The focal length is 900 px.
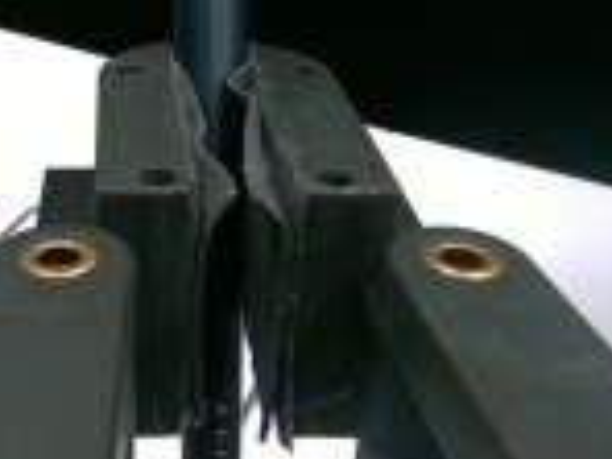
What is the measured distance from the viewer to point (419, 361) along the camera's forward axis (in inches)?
2.86

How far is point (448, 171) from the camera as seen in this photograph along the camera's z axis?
0.467m

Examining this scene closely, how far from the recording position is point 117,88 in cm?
9.8

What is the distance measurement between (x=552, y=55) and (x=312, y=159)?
679 mm

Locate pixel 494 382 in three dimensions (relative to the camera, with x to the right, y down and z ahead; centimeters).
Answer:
(1.2, 1.0, 6.5)

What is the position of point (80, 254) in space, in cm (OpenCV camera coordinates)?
(-1.9, 0.2, 7.4)

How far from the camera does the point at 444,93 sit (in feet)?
2.519

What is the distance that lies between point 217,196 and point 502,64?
68.0 cm

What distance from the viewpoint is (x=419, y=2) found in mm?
741

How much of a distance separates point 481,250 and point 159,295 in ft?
0.093

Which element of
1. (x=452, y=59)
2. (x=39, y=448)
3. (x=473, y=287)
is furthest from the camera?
(x=452, y=59)

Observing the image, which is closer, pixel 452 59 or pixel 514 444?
pixel 514 444

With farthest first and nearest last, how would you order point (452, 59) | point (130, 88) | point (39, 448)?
1. point (452, 59)
2. point (130, 88)
3. point (39, 448)

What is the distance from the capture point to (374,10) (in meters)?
0.758

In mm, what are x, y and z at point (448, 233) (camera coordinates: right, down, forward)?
(12, 0, 83)

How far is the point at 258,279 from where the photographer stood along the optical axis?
91mm

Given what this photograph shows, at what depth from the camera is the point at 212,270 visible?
0.096 metres

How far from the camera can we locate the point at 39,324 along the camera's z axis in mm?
66

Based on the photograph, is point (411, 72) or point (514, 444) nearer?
point (514, 444)

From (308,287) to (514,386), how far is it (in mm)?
23

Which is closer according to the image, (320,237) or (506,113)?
(320,237)

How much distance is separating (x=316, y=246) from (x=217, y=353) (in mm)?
24

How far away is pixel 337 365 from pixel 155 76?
0.039 metres
